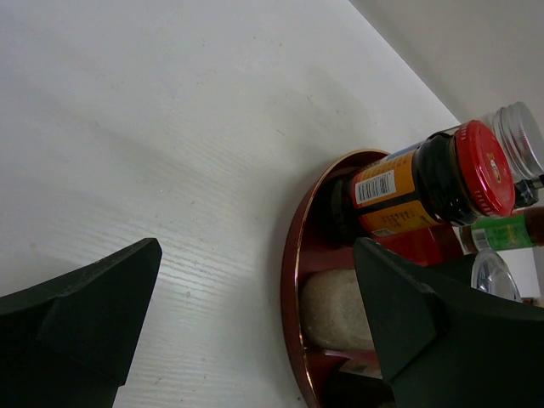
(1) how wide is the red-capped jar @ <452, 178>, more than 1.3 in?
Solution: yes
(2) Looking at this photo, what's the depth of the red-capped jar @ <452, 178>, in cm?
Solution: about 20.4 cm
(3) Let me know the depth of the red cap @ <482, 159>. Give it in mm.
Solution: about 201 mm
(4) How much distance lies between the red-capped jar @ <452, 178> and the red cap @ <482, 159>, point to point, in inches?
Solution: about 0.8 in
